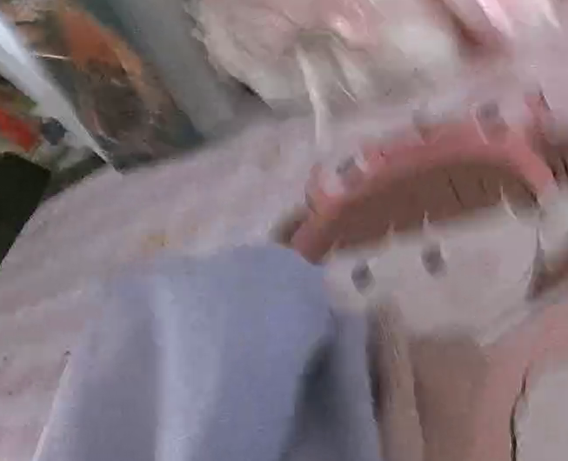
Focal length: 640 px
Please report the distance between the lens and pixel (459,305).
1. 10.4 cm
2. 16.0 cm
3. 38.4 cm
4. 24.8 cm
4. 24.8 cm
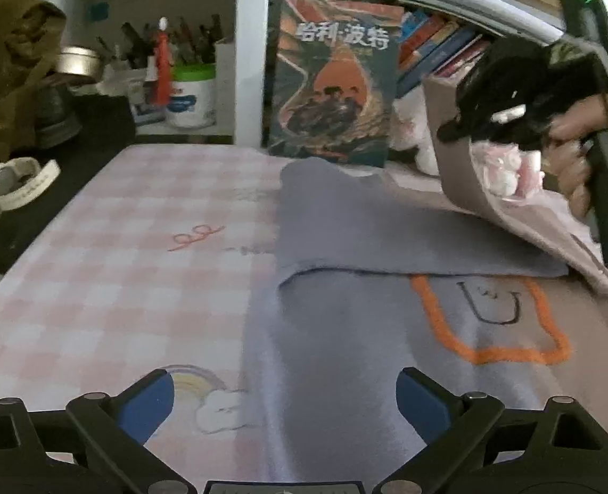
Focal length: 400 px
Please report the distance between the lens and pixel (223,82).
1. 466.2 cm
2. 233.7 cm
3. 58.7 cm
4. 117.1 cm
3. 58.7 cm
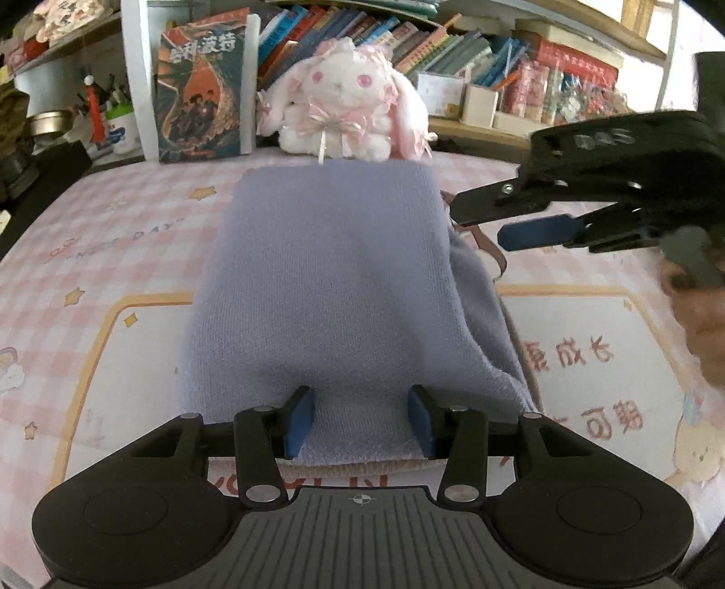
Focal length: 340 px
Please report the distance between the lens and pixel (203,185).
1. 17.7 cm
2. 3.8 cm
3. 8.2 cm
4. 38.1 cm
4. 38.1 cm
